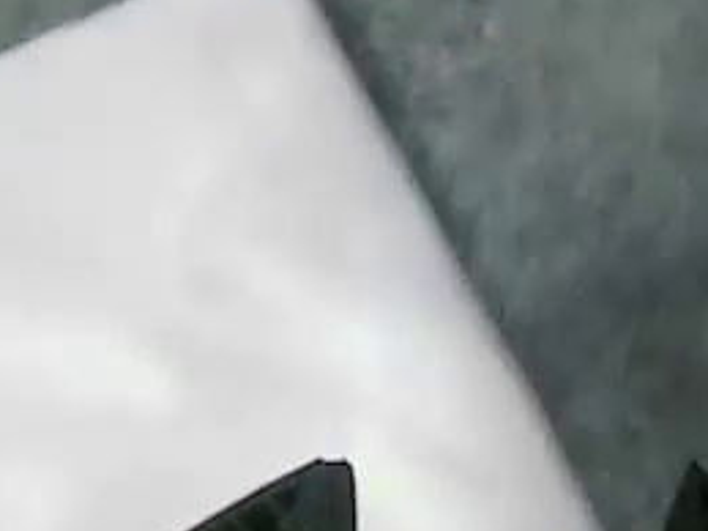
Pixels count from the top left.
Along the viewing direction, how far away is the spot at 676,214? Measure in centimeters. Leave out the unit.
22.3
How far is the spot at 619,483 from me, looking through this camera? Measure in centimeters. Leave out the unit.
21.8
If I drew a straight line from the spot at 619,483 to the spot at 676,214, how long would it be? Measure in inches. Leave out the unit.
2.0
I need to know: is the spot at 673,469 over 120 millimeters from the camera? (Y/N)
Y
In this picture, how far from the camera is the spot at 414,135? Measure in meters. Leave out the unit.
0.219
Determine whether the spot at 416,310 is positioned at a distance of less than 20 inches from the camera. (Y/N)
Y
